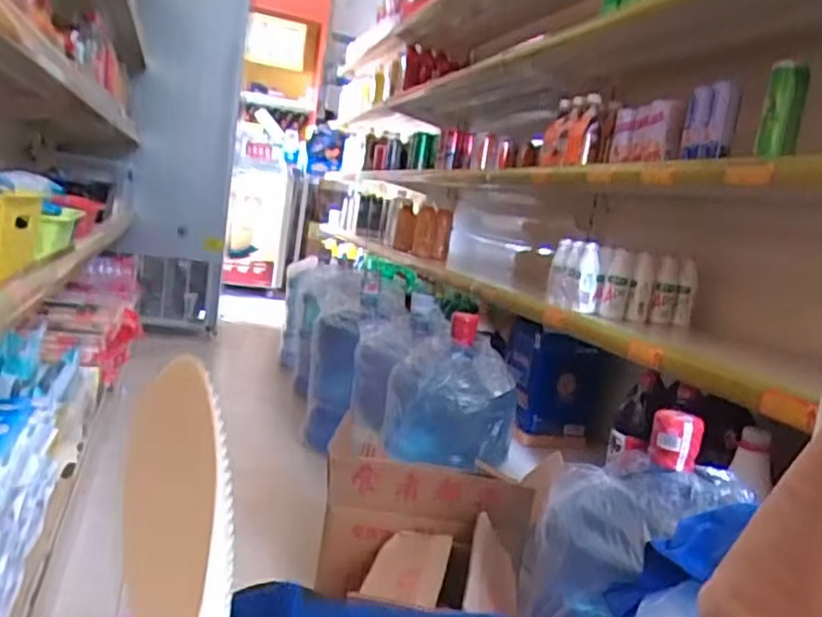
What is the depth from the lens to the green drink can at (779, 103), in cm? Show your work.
Opposite edges: (794, 60), (772, 158)
Real size across the view ≈ 14.9 cm
Size in the image = √((794 − 772)² + (158 − 60)²) = 100 px
Focal length ≈ 680 px
Distance = focal length × real size ÷ size in the image = 680 × 14.9 ÷ 100 = 101.3 cm
